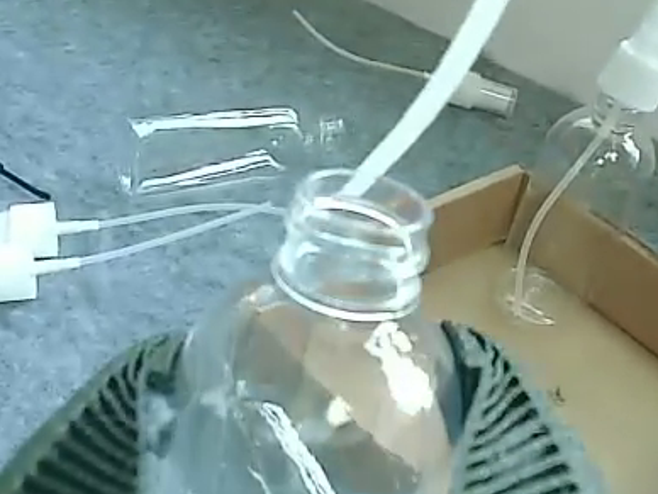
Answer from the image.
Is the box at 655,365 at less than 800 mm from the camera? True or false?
True.
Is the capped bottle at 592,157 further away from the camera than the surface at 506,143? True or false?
False.
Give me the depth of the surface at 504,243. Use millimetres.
Approximately 370 mm.
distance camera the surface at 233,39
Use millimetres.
Approximately 480 mm.
